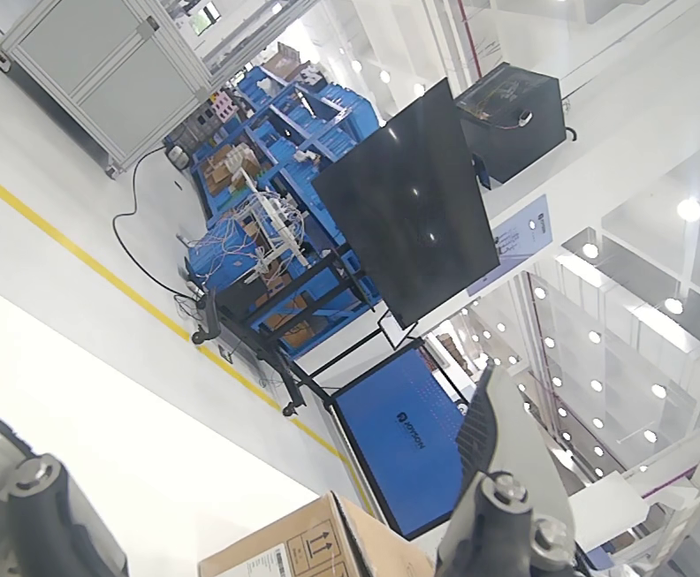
Which one is more distant from the lens: the box at pixel x=313, y=559 or the surface at x=208, y=422? Reply in plain English.
Answer:
Comparing how far the box at pixel x=313, y=559 and the surface at x=208, y=422 are from the camera, the farther is the surface at x=208, y=422.
Work out how far the surface at x=143, y=256 is from the box at pixel x=313, y=559. A rough figure will do. Reply in plain English.
Answer:
In the real scene, the surface at x=143, y=256 and the box at pixel x=313, y=559 are separated by 8 feet, point to point.
What's the camera depth reading for the surface at x=337, y=48? A rough figure will do. Reply in plain English.
Answer:
In this image, the depth of the surface at x=337, y=48 is roughly 20 feet.
What's the difference between how far the surface at x=143, y=256 is and how far the surface at x=172, y=480 is from the camera? A rough figure will do. Reply in plain English.
Answer:
The depth of the surface at x=143, y=256 minus the depth of the surface at x=172, y=480 comes out to 7 feet.
Measure the straight-line distance from the surface at x=337, y=48 to the surface at x=172, y=480. A rough figure will do. Reply in plain English.
Answer:
The surface at x=337, y=48 and the surface at x=172, y=480 are 21 feet apart.
please estimate depth for the surface at x=216, y=353
A rough figure will do. Reply in plain English.
Answer:
Measured from the camera, the surface at x=216, y=353 is 8 feet away.
How far back from the lens is the surface at x=230, y=372? A rough figure will do. Reply in plain English.
Answer:
In camera coordinates, the surface at x=230, y=372 has a depth of 8 feet.
